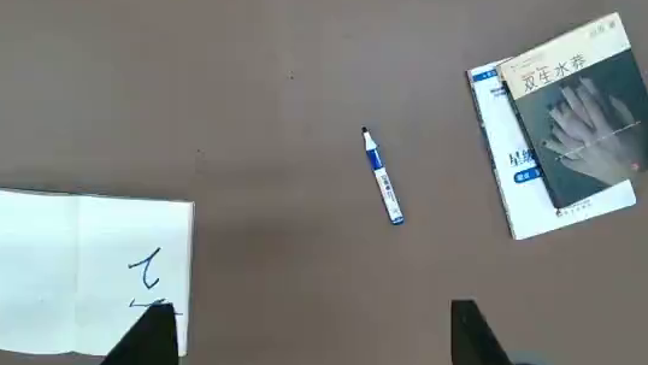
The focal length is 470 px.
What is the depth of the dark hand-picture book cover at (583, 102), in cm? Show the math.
Real size ≈ 20.7 cm
Endpoints: (557, 39), (617, 182)
Apparent size = √((617 − 557)² + (182 − 39)²) = 155 px
Distance = focal length × real size / apparent size = 470 × 20.7 / 155 = 62.8 cm
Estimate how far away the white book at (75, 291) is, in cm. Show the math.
Real size ≈ 20.7 cm
Endpoints: (73, 350), (80, 195)
Apparent size = √((80 − 73)² + (350 − 195)²) = 155 px
Distance = focal length × real size / apparent size = 470 × 20.7 / 155 = 62.8 cm
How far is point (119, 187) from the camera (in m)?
0.613
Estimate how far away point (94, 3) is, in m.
0.598
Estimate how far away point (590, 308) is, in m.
0.646
